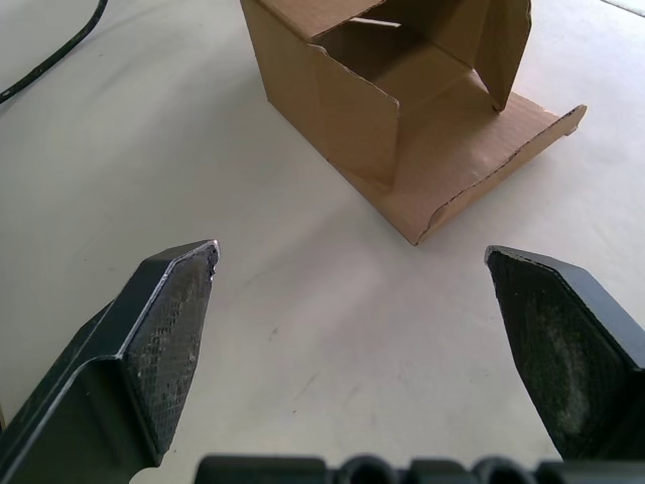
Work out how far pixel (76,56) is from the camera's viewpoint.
Approximately 29.8 centimeters
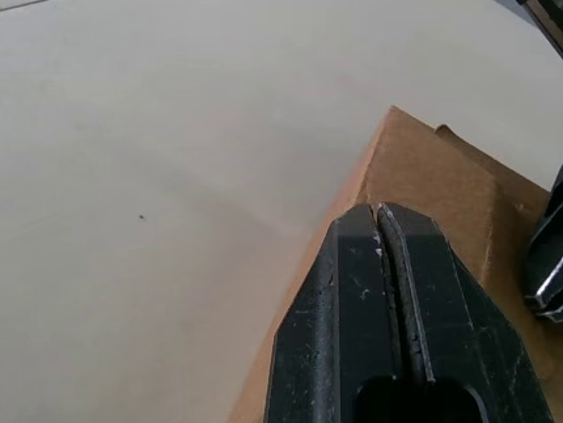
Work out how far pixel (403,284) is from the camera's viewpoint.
Approximately 6.8 centimeters
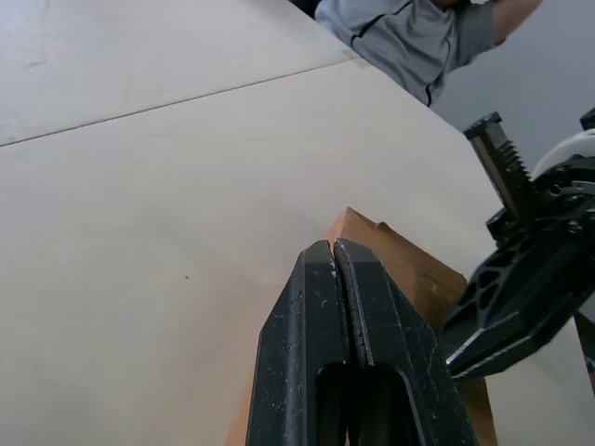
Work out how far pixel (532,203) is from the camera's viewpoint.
Approximately 15.1 centimeters
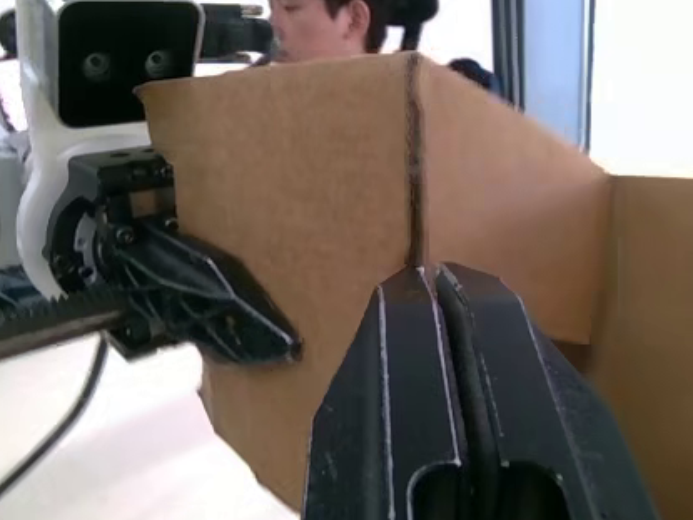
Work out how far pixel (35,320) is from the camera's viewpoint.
Approximately 17.8 centimeters
